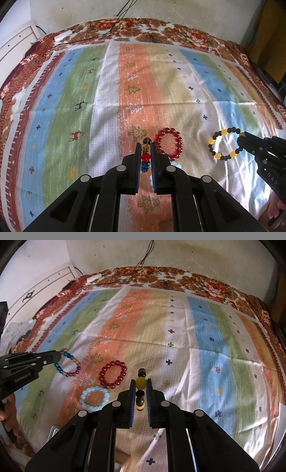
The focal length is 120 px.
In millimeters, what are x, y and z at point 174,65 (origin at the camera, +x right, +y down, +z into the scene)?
(125, -207, 430)

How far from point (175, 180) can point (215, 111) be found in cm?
32.0

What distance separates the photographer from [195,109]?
0.306 m

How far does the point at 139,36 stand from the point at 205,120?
613 millimetres

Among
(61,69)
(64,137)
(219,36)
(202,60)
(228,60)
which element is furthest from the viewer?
(219,36)

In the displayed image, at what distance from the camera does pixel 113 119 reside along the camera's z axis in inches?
10.27

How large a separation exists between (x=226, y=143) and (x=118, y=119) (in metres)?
0.291

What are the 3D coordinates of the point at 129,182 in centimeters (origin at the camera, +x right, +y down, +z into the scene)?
(-0.9, 4.4, 6.8)

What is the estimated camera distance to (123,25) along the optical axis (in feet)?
2.076

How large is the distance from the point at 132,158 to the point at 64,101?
0.950 ft

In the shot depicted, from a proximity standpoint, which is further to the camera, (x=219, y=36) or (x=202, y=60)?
(x=219, y=36)

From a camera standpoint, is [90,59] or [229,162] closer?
[229,162]

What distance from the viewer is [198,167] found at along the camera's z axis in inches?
8.46

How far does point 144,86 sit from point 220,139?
10.52 inches

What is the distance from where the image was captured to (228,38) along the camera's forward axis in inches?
28.88

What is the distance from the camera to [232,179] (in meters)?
0.190

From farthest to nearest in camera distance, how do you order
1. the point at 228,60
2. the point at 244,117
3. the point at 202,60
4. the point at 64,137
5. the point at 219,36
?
the point at 219,36 > the point at 228,60 > the point at 202,60 > the point at 244,117 > the point at 64,137

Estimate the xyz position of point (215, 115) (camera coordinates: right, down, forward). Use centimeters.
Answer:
(21.7, -0.2, 30.0)

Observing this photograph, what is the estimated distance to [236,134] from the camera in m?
0.273

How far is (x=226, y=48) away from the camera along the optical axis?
0.691 m

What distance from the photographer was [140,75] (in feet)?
1.198

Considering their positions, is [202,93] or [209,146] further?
[202,93]

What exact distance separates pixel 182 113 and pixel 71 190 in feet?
0.949
